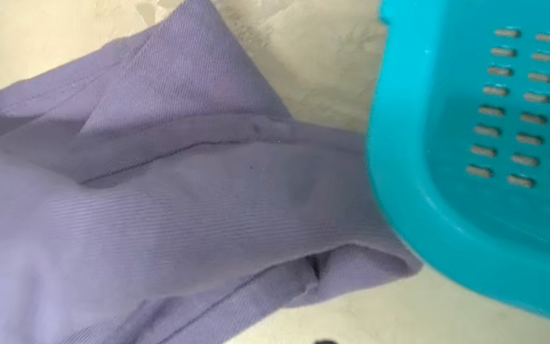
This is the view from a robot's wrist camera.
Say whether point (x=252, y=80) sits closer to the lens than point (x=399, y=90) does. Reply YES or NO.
NO
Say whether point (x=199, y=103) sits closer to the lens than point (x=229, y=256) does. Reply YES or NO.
NO
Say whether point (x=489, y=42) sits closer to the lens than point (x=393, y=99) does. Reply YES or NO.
NO
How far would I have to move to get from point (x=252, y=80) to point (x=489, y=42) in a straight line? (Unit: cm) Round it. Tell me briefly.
I'd say 11 cm.
